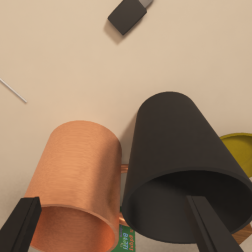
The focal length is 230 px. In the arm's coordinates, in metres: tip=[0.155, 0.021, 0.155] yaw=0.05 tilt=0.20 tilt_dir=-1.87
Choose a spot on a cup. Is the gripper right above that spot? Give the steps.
Cup: pixel (181, 148)
Where the gripper would land: (120, 76)
Gap right in the picture ≈ 0.041 m
Gap up in the picture ≈ -0.005 m
Picture right, in the arm's axes = (cos(yaw), sin(yaw)) = (cos(0.05), sin(0.05)) = (0.999, 0.050)
Picture up, in the arm's axes = (-sin(yaw), cos(yaw)) = (-0.050, 0.999)
Move = gap right × picture right + gap up × picture up = 0.041 × (0.999, 0.050) + (-0.005) × (-0.050, 0.999) = (0.041, -0.003) m
Goal = tip + move = (0.155, 0.021) + (0.041, -0.003) = (0.196, 0.018) m
Length of the move = √(0.041² + (-0.003)²) = 0.041 m
Lined up (within 0.02 m)? 0.041 ≥ 0.02, so no
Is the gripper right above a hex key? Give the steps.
Hex key: pixel (1, 80)
Where the gripper would land: (120, 76)
Gap right in the picture ≈ -0.115 m
Gap up in the picture ≈ -0.005 m
Picture right, in the arm's axes = (cos(yaw), sin(yaw)) = (cos(0.05), sin(0.05)) = (0.999, 0.050)
Picture up, in the arm's axes = (-sin(yaw), cos(yaw)) = (-0.050, 0.999)
Move = gap right × picture right + gap up × picture up = -0.115 × (0.999, 0.050) + (-0.005) × (-0.050, 0.999) = (-0.115, -0.011) m
Goal = tip + move = (0.155, 0.021) + (-0.115, -0.011) = (0.040, 0.010) m
Length of the move = √((-0.115)² + (-0.011)²) = 0.116 m
Lined up (within 0.02 m)? 0.116 ≥ 0.02, so no
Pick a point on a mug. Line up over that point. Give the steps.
Mug: pixel (80, 184)
Where the gripper would land: (120, 76)
Gap right in the picture ≈ -0.029 m
Gap up in the picture ≈ -0.055 m
Picture right, in the arm's axes = (cos(yaw), sin(yaw)) = (cos(0.05), sin(0.05)) = (0.999, 0.050)
Picture up, in the arm's axes = (-sin(yaw), cos(yaw)) = (-0.050, 0.999)
Move = gap right × picture right + gap up × picture up = -0.029 × (0.999, 0.050) + (-0.055) × (-0.050, 0.999) = (-0.026, -0.056) m
Goal = tip + move = (0.155, 0.021) + (-0.026, -0.056) = (0.129, -0.035) m
Length of the move = √((-0.026)² + (-0.056)²) = 0.062 m
Lined up before moving (within 0.02 m)? 0.062 ≥ 0.02, so no
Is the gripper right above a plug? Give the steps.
Plug: pixel (128, 14)
Where the gripper would land: (120, 76)
Gap right in the picture ≈ 0.006 m
Gap up in the picture ≈ 0.054 m
Picture right, in the arm's axes = (cos(yaw), sin(yaw)) = (cos(0.05), sin(0.05)) = (0.999, 0.050)
Picture up, in the arm's axes = (-sin(yaw), cos(yaw)) = (-0.050, 0.999)
Move = gap right × picture right + gap up × picture up = 0.006 × (0.999, 0.050) + 0.054 × (-0.050, 0.999) = (0.003, 0.054) m
Goal = tip + move = (0.155, 0.021) + (0.003, 0.054) = (0.158, 0.075) m
Length of the move = √(0.003² + 0.054²) = 0.054 m
Lined up (within 0.02 m)? 0.054 ≥ 0.02, so no
